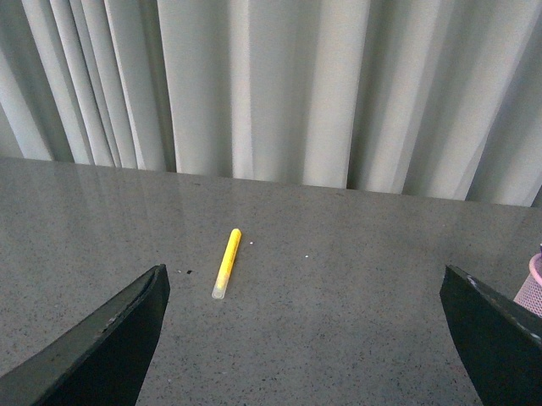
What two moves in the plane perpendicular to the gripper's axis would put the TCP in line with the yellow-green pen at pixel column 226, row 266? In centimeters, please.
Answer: It's 6.8 cm to the left and 22.3 cm down.
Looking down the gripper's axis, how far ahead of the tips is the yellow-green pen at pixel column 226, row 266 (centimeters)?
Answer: Around 27.4 cm forward.
